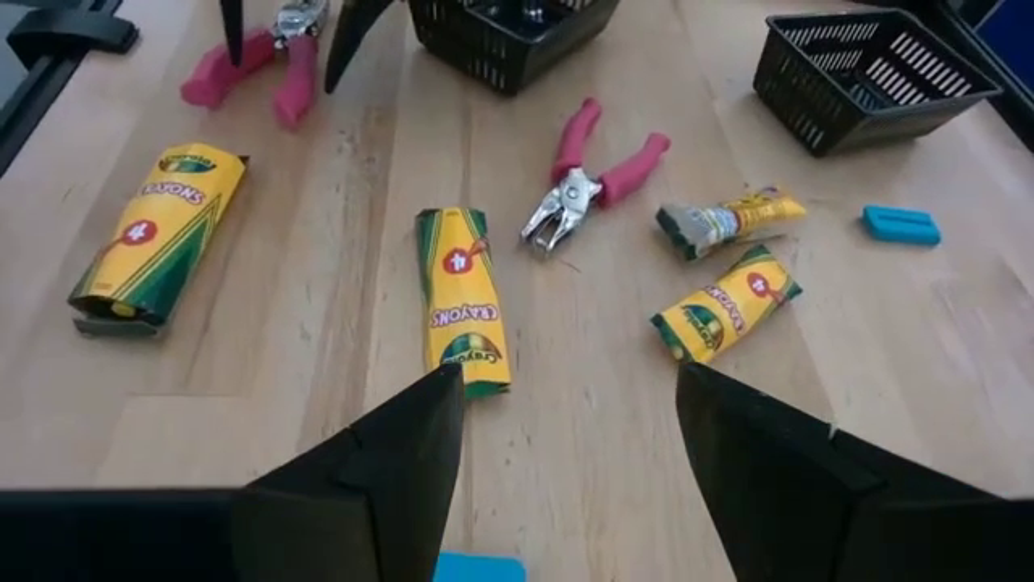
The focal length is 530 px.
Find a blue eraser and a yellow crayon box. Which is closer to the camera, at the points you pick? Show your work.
Blue eraser: at (899, 225), depth ≈ 34.9 cm
Yellow crayon box: at (123, 298), depth ≈ 21.4 cm
Comparison: 21.4 < 34.9
Closer to the camera: yellow crayon box
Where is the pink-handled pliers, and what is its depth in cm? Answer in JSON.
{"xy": [293, 34], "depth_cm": 34.1}
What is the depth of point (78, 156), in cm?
27.2
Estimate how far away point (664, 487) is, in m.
0.232
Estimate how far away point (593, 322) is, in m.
0.274
